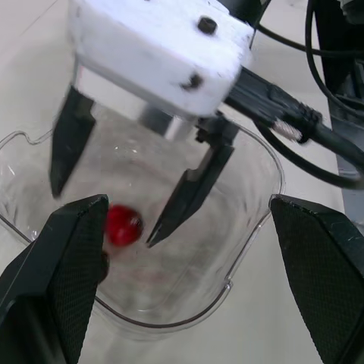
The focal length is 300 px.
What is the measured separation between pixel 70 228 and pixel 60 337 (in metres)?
0.02

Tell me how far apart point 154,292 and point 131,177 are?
0.333 ft

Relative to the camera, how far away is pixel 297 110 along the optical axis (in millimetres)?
112

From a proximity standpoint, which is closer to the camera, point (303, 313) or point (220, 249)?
point (303, 313)

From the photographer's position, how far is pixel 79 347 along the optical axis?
72 mm

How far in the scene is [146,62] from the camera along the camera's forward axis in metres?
0.08

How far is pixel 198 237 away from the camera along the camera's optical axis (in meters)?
0.24

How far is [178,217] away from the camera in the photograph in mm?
171

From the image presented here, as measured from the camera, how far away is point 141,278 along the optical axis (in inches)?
8.49

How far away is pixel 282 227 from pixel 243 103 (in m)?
0.05

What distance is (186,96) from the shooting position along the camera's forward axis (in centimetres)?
8.5

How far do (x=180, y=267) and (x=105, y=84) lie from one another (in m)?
0.17

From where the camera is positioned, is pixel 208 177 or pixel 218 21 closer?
pixel 218 21

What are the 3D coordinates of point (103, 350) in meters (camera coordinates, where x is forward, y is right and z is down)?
(0.185, -0.050, 0.107)

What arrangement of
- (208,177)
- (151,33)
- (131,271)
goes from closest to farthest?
(151,33) < (208,177) < (131,271)

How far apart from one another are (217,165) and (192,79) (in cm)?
7.5

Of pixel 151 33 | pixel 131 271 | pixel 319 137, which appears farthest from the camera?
pixel 131 271

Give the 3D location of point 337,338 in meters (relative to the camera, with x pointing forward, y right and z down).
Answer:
(0.066, 0.034, 0.034)

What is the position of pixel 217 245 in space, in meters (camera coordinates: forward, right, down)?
(0.242, 0.028, 0.051)

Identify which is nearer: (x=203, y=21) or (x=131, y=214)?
(x=203, y=21)

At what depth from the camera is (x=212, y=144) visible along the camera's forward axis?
0.15 metres

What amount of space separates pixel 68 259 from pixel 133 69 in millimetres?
54

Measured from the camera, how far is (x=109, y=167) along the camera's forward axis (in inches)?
10.49
